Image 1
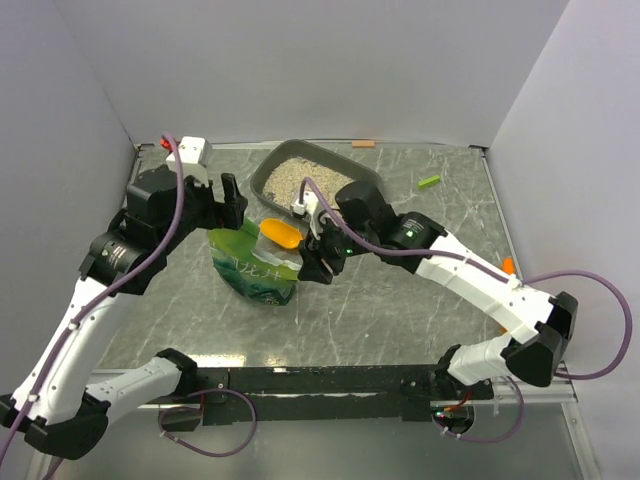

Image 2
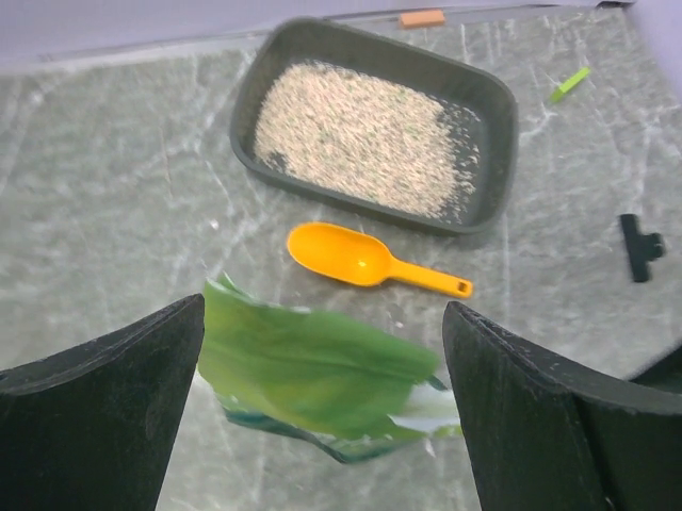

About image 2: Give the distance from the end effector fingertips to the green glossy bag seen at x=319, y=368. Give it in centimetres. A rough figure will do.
The green glossy bag seen at x=319, y=368 lies roughly 8 cm from the fingertips.
